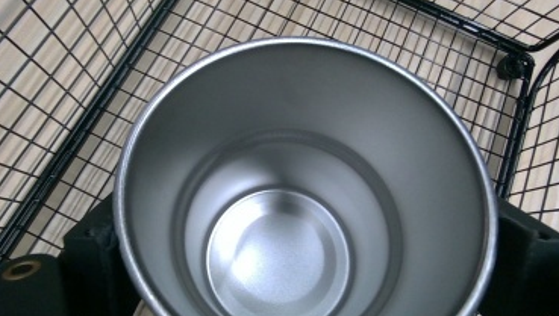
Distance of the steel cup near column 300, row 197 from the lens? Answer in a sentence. It's 0.113 metres away.
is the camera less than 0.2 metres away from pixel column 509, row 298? yep
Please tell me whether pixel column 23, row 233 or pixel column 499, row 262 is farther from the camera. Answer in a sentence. Pixel column 23, row 233 is deeper.
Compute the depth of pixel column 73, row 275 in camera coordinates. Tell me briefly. Somewhere near 0.062 metres.
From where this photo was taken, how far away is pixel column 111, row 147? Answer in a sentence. I'd say 0.164 metres.
